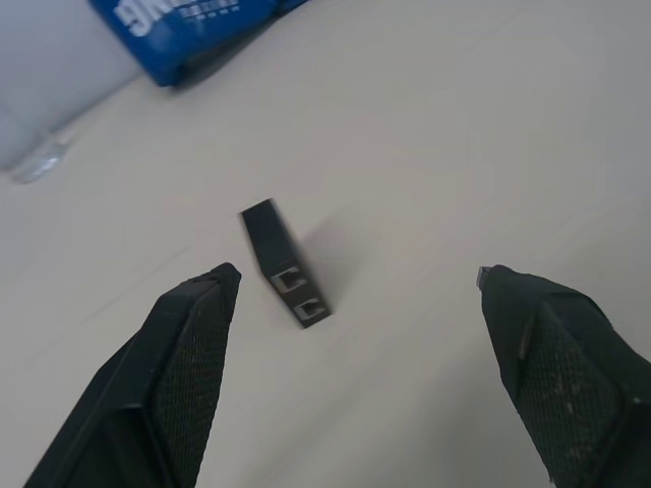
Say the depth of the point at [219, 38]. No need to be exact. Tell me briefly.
42cm or so.

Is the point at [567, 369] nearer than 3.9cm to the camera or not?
no

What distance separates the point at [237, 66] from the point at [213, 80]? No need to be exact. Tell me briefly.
The distance is about 3cm.

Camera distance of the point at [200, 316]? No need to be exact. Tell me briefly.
Around 8cm.

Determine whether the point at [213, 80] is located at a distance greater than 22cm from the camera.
yes

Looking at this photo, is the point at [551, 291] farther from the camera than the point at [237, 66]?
no

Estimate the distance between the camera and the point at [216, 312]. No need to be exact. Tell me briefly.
8cm or so.

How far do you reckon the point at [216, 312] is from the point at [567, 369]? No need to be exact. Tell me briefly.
It comes to 7cm.

